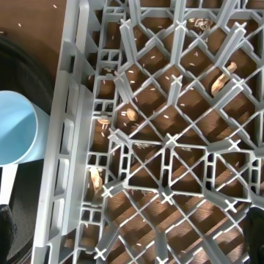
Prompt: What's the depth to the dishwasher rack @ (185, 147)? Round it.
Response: Around 29 cm

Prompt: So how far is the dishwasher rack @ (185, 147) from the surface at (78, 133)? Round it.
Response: Around 13 cm

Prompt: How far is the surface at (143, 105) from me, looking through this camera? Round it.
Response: Around 31 cm

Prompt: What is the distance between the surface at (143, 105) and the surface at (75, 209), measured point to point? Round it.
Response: Around 15 cm

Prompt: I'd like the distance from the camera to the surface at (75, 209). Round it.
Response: Around 27 cm

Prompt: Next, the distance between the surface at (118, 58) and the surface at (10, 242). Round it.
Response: Around 26 cm

